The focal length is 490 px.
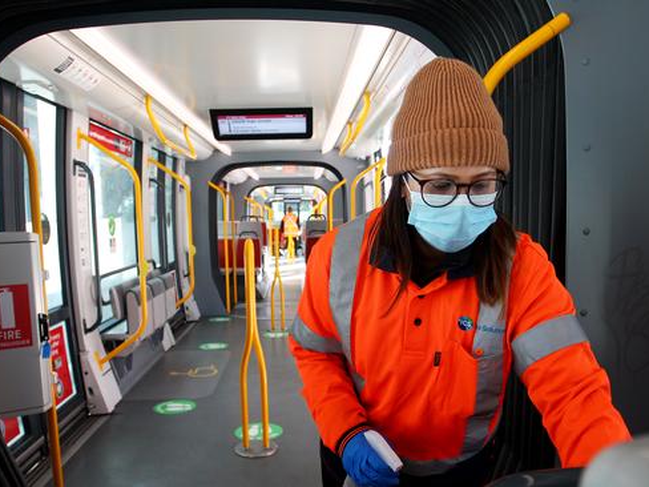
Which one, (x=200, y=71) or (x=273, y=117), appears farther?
(x=273, y=117)

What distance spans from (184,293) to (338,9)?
6759 millimetres

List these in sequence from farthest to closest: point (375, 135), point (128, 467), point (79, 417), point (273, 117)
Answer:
point (375, 135)
point (273, 117)
point (79, 417)
point (128, 467)

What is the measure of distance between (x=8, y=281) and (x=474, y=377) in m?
2.02

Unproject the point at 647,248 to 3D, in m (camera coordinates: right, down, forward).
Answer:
(0.87, 0.01, 1.35)

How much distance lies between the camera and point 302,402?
14.8 ft

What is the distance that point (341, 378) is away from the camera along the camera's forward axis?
1.39m

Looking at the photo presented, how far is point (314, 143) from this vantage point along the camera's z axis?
7284 mm

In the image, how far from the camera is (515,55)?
4.79ft

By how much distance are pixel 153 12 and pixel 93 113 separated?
273 centimetres

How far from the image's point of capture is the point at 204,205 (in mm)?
7943

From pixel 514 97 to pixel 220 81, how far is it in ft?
9.12

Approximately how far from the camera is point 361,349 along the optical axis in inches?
52.2

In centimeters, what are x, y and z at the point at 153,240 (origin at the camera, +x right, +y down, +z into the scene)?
(-254, -5, 721)

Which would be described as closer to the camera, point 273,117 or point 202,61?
point 202,61

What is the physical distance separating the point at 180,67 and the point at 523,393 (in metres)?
3.11

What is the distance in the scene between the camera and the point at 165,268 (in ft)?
24.7

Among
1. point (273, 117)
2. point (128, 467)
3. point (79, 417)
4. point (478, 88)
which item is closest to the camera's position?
point (478, 88)

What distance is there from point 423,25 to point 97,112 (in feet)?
10.7

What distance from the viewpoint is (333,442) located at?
4.25ft

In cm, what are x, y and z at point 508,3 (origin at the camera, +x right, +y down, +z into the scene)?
(62, -81, 168)

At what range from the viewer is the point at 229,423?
13.4ft

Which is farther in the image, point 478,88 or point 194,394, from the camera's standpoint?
point 194,394
